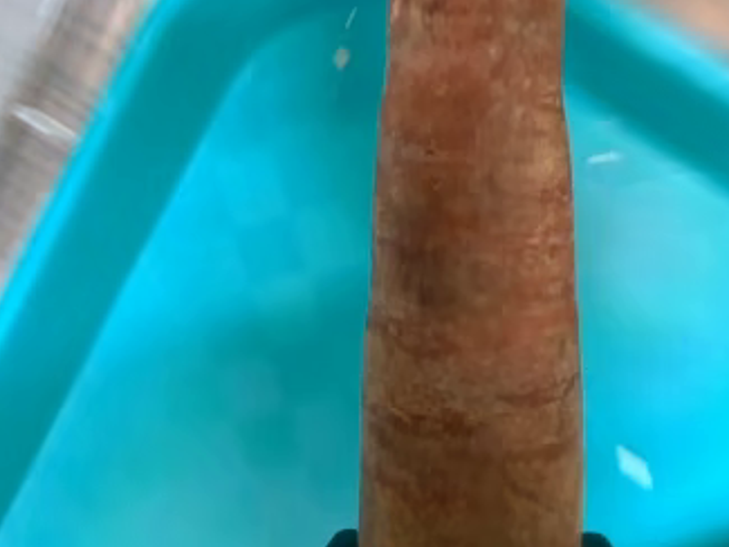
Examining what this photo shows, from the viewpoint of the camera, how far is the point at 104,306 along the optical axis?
0.497 ft

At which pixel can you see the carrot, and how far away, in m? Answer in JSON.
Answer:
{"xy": [472, 290], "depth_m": 0.080}

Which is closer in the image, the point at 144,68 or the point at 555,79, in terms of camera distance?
the point at 555,79

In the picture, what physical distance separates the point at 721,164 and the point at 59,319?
12.9 cm

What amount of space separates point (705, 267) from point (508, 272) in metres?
0.075

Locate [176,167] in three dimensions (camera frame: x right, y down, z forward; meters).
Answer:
(-0.035, -0.020, 0.146)

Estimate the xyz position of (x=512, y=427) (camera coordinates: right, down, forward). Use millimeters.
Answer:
(16, 17, 77)

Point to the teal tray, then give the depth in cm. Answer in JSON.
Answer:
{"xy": [198, 422], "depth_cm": 15.3}

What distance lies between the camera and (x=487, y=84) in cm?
8.4

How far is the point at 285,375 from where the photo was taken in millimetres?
149

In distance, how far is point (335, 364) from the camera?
0.147m

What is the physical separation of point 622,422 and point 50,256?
11.2 centimetres

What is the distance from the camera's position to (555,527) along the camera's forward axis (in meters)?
0.076

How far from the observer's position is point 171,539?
0.157 m

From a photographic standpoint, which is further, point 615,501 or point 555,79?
point 615,501

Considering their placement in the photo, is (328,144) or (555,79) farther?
(328,144)

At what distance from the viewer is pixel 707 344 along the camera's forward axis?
0.137 metres

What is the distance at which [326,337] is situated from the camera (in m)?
0.147

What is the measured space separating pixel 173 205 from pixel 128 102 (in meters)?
0.023
